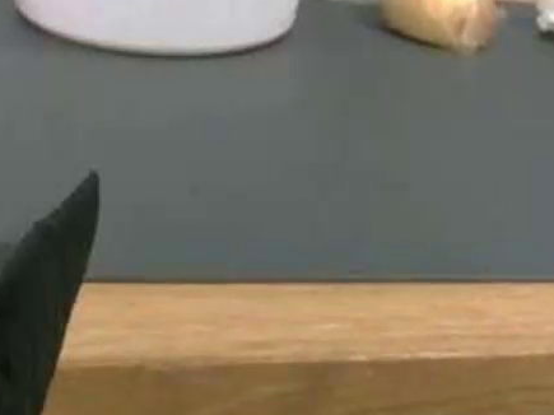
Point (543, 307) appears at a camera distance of 222 millimeters.
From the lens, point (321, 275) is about 224 millimeters away.
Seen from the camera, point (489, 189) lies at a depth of 287 millimeters.
